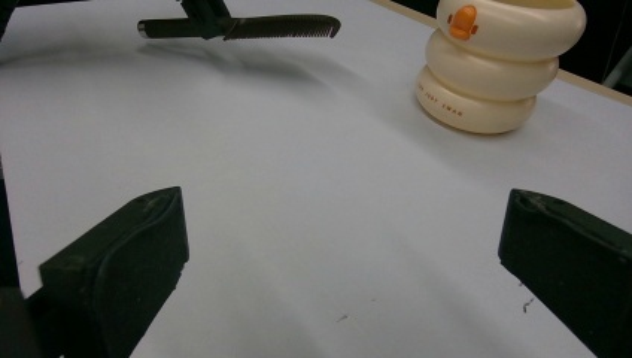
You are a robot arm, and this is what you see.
(1) Give an estimate of the distance between the spot at pixel (x=356, y=343) and the spot at pixel (x=465, y=26). [millimeters]
Solution: About 215mm.
(2) Which is further off, the spot at pixel (x=608, y=296) or the spot at pixel (x=488, y=146)?
Solution: The spot at pixel (x=488, y=146).
(3) What's the camera's distance to the spot at pixel (x=339, y=243)? [millimeters]
Solution: About 188mm.
(4) What's the distance to the spot at pixel (x=103, y=158) from the camera position? [millimeters]
Solution: About 227mm.
(5) In three-dimensional space, how far apart are the spot at pixel (x=55, y=161) and the spot at pixel (x=103, y=158)? [millimeters]
Solution: About 30mm.
(6) I want to know how far the spot at pixel (x=55, y=161) is from the camera. [millimeters]
Solution: About 222mm.
(7) How far away from the viewer does the spot at pixel (x=465, y=26) sit? [millimeters]
Solution: About 224mm.
